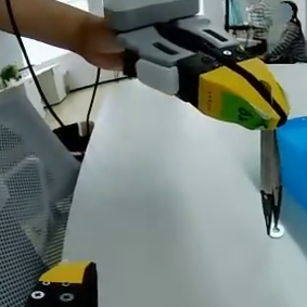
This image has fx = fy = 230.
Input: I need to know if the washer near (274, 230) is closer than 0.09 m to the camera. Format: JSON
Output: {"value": false}
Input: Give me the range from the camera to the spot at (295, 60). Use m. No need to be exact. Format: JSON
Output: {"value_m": 1.77}
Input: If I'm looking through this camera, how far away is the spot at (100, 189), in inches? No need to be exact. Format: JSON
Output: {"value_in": 11}
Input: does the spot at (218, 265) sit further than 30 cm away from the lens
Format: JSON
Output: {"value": false}
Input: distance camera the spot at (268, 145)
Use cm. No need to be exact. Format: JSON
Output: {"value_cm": 13}
